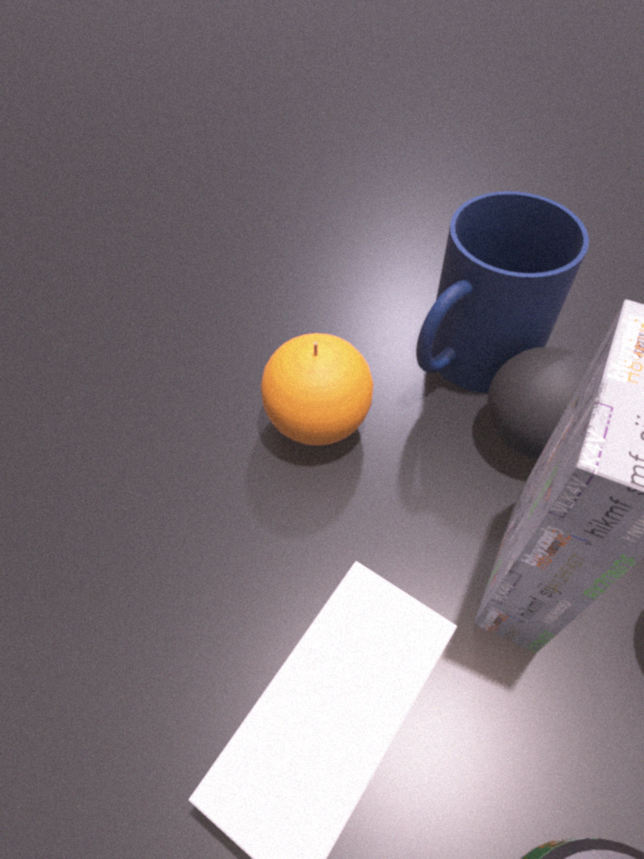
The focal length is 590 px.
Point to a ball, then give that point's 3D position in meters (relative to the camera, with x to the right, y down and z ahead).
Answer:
[533,396], at (0.124, -0.019, 0.344)

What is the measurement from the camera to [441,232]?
531 mm

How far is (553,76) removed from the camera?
692mm

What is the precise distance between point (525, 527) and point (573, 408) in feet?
0.188

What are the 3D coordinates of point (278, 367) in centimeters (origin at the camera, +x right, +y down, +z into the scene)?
(-2.7, -3.8, 36.2)

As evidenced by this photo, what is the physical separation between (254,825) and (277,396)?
0.218m

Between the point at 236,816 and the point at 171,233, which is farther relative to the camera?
the point at 171,233

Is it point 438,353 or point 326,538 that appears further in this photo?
point 438,353

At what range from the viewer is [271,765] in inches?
10.47

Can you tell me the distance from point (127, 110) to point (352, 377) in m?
0.508

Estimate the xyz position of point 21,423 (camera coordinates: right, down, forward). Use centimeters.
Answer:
(-21.3, -0.4, 41.7)

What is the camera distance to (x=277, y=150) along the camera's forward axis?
612 millimetres

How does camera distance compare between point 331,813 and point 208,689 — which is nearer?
point 331,813

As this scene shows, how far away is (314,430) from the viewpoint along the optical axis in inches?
14.24

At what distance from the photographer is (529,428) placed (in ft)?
1.145

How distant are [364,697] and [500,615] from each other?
8.2cm

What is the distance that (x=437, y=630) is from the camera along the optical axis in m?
0.299

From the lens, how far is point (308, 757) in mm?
268
